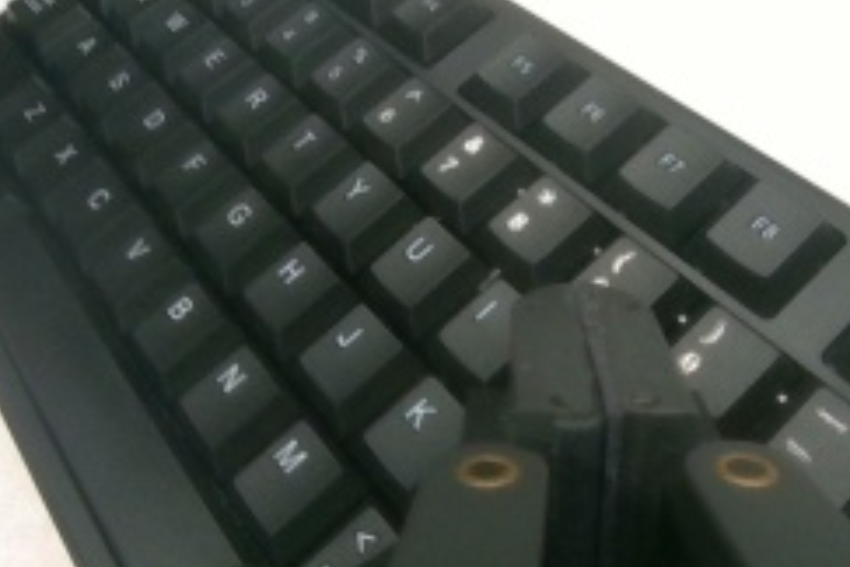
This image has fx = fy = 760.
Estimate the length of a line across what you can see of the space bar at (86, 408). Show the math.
True size ~ 1.6 cm
Edges: (49, 432), (126, 384)
Size in pixels = sqrt((126 - 49)**2 + (432 - 384)**2) = 91 px
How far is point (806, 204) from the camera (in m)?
0.120
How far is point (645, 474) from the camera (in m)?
0.074
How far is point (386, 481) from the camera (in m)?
0.113
